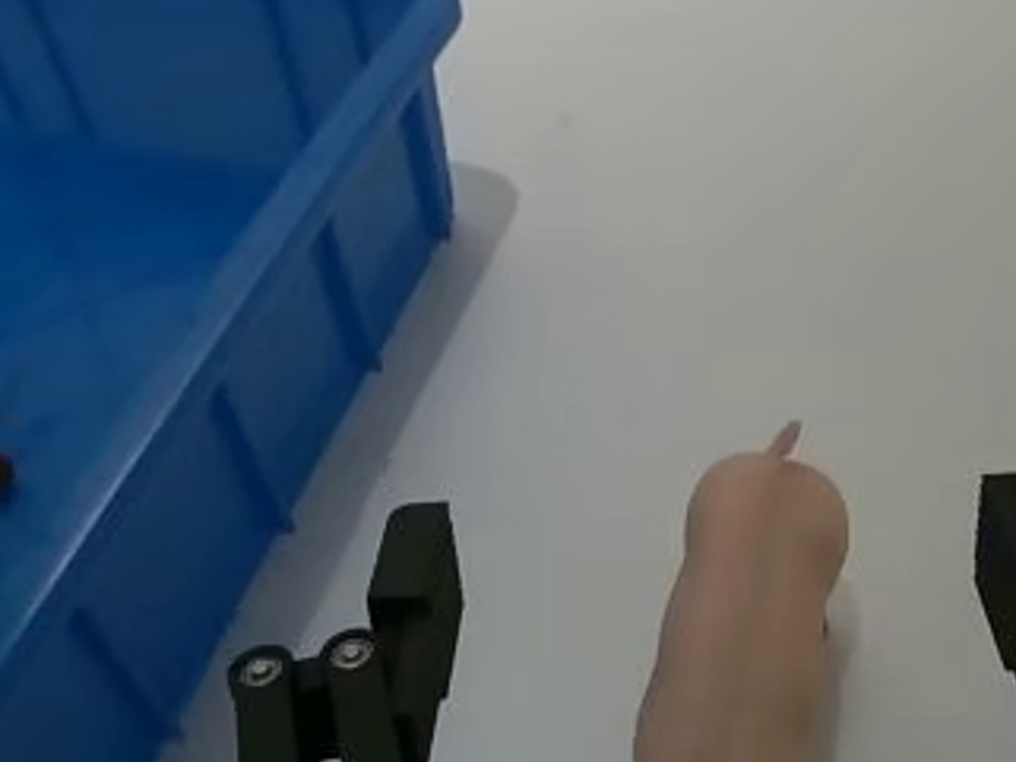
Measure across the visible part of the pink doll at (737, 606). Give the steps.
Actual span ~ 2.7 cm
Opposite edges: (670, 600), (828, 616)
Span in the image = sqrt((828 - 670)**2 + (616 - 600)**2) = 159 px
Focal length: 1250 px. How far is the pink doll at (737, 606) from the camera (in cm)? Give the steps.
Depth = focal length * actual span / span in the image = 1250 * 2.7 / 159 = 21.2 cm
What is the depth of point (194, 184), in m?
0.348
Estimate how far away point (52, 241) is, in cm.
33.2
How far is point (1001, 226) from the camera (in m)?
0.340
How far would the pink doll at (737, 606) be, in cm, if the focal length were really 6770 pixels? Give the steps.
Depth = focal length * actual span / span in the image = 6770 * 2.7 / 159 = 115.0 cm
